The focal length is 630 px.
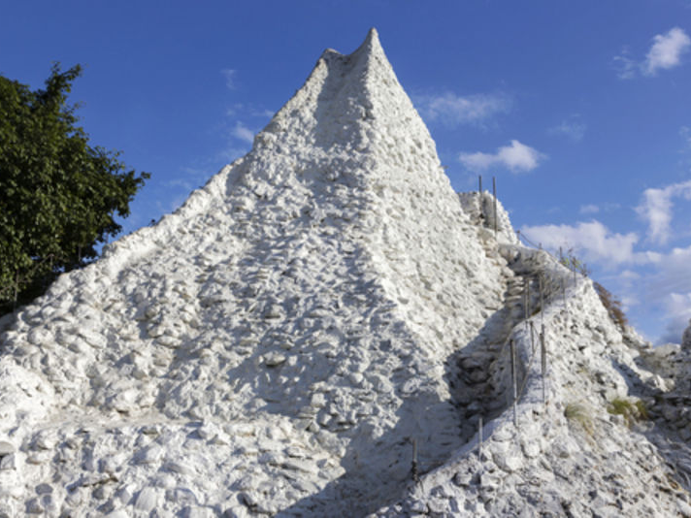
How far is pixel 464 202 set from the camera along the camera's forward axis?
21800 mm

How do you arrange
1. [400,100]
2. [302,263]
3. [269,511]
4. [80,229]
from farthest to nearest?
[400,100] > [80,229] > [302,263] > [269,511]

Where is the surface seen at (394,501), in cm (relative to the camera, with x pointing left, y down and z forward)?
(-69, 341, 891)

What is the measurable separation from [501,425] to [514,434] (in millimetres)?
221

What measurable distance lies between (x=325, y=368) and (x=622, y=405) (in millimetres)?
6035

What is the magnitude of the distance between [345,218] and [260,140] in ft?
13.4

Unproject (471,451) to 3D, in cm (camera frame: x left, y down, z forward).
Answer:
(-174, 267, 877)

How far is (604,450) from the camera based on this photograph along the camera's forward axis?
10004mm

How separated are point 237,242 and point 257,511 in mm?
7086

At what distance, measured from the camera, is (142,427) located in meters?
10.1

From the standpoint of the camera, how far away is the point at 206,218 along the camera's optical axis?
49.8ft

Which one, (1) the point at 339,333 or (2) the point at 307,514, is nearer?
(2) the point at 307,514

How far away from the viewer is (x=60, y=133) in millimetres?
16965

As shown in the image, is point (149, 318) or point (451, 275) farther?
point (451, 275)

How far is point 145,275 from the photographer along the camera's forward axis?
1352cm

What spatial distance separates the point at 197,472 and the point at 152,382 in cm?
269

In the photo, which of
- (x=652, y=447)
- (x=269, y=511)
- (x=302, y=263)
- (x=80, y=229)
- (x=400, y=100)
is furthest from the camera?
(x=400, y=100)

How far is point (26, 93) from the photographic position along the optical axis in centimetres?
1724

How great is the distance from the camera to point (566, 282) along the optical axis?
607 inches

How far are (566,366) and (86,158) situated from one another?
43.7ft

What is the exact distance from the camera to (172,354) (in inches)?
477

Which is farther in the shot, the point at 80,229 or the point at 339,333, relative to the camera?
the point at 80,229

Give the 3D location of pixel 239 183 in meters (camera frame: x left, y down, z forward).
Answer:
(2.73, -1.93, 16.22)
